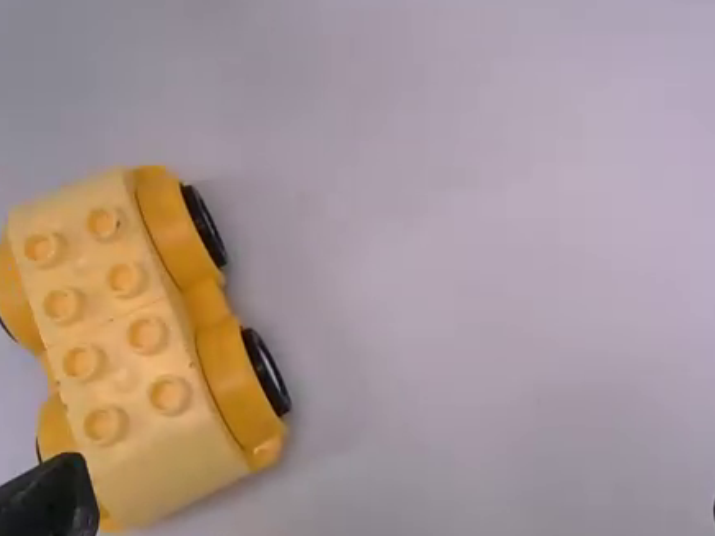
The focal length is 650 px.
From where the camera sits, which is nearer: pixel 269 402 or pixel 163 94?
pixel 269 402

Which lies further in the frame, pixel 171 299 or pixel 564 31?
pixel 564 31

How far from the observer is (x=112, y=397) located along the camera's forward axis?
159 mm

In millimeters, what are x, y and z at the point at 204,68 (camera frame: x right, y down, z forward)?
(-53, -70, 227)

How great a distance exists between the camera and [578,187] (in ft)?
0.691

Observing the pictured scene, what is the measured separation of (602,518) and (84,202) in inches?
6.66

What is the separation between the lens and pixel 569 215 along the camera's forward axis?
0.208m

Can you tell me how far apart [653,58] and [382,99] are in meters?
0.100

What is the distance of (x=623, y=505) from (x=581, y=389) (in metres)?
0.035

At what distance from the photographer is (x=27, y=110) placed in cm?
22.4

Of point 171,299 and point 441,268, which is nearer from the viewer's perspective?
point 171,299

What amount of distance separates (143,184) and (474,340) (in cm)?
10.8

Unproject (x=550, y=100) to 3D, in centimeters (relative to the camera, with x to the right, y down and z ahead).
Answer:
(6.8, -5.9, 22.0)

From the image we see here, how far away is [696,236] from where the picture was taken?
0.672 ft

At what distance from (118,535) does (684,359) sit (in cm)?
17.6

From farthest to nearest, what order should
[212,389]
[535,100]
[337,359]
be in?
[535,100] → [337,359] → [212,389]

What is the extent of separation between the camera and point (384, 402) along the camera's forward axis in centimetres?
19.4

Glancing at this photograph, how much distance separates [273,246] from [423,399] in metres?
0.068

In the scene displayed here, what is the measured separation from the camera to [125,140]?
22.0cm

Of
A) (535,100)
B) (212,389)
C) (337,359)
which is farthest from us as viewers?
(535,100)

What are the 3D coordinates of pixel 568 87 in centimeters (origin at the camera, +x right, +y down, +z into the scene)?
(7.5, -6.4, 22.1)

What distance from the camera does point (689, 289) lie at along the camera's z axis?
200 millimetres

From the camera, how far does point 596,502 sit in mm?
185
